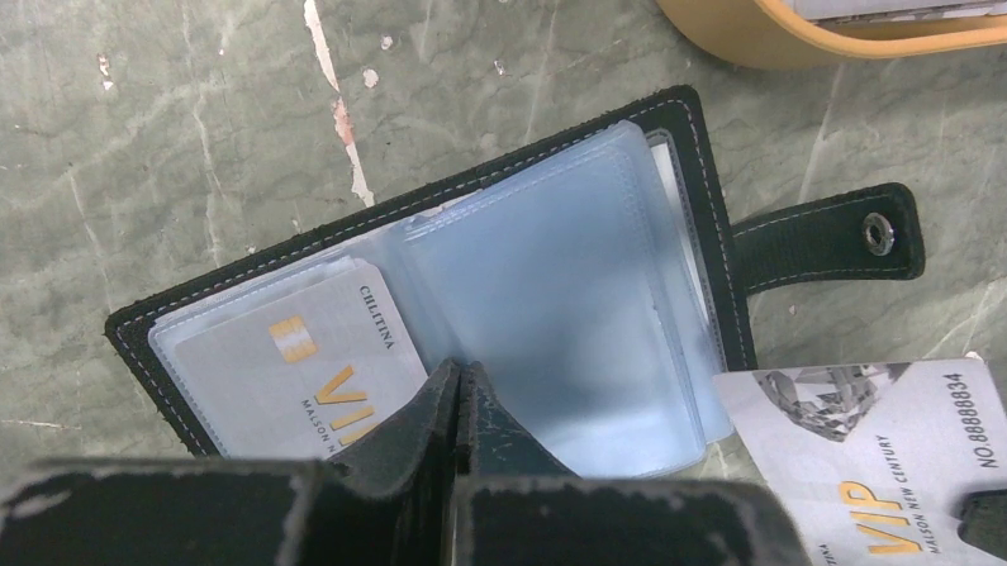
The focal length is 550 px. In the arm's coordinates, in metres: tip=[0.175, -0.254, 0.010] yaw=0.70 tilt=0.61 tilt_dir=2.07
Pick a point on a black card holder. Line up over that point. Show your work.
Black card holder: pixel (842, 237)
Going straight down, the gripper lands at: (460, 362)
Gap right in the image: about 0.090 m
Gap up in the image: about 0.039 m
Image right, in the arm's axes = (cos(yaw), sin(yaw)) = (cos(0.70), sin(0.70)) = (0.765, 0.644)
Image up, in the arm's axes = (-sin(yaw), cos(yaw)) = (-0.644, 0.765)
Move = gap right * image right + gap up * image up = 0.090 * (0.765, 0.644) + 0.039 * (-0.644, 0.765) = (0.044, 0.088) m
Target = tip + move = (0.175, -0.254) + (0.044, 0.088) = (0.219, -0.166) m
Distance to move = sqrt(0.044^2 + 0.088^2) = 0.098 m
Lined up before the move (within 0.02 m)? 0.098 >= 0.02, so no
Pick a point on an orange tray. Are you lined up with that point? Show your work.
Orange tray: pixel (753, 32)
Going straight down, the gripper lands at: (460, 362)
Gap right in the image: about 0.053 m
Gap up in the image: about 0.081 m
Image right, in the arm's axes = (cos(yaw), sin(yaw)) = (cos(0.70), sin(0.70)) = (0.765, 0.644)
Image up, in the arm's axes = (-sin(yaw), cos(yaw)) = (-0.644, 0.765)
Move = gap right * image right + gap up * image up = 0.053 * (0.765, 0.644) + 0.081 * (-0.644, 0.765) = (-0.012, 0.096) m
Target = tip + move = (0.175, -0.254) + (-0.012, 0.096) = (0.163, -0.158) m
Distance to move = sqrt((-0.012)^2 + 0.096^2) = 0.097 m
Lined up (within 0.02 m)? 0.097 >= 0.02, so no
